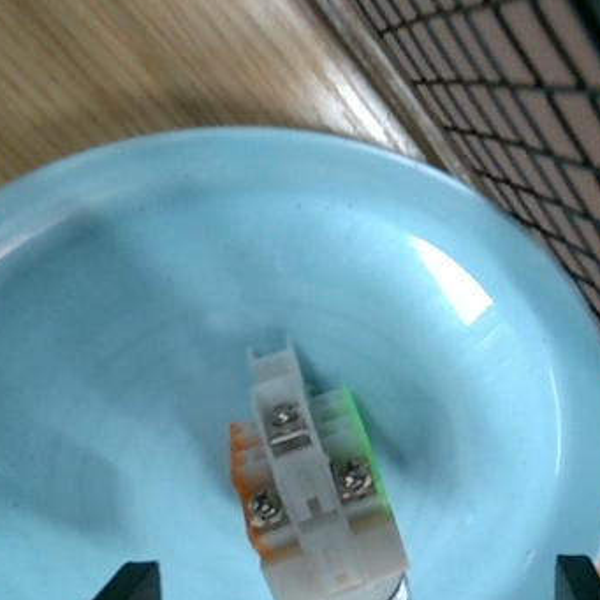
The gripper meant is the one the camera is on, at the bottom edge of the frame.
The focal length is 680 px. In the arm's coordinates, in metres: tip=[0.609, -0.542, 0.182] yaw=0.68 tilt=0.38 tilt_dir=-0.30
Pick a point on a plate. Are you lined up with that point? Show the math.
Plate: at (44, 380)
Spot straight below the gripper: (362, 575)
Gap right in the picture ≈ -0.067 m
Gap up in the picture ≈ 0.049 m
Picture right, in the arm's axes = (cos(yaw), sin(yaw)) = (cos(0.68), sin(0.68)) = (0.778, 0.629)
Picture up, in the arm's axes = (-sin(yaw), cos(yaw)) = (-0.629, 0.778)
Move = gap right · picture right + gap up · picture up = -0.067 · (0.778, 0.629) + 0.049 · (-0.629, 0.778) = (-0.083, -0.004) m
New position = tip + move = (0.609, -0.542) + (-0.083, -0.004) = (0.526, -0.546) m
Length of the move = √((-0.083)² + (-0.004)²) = 0.083 m
Lined up (within 0.02 m)? 0.083 ≥ 0.02, so no
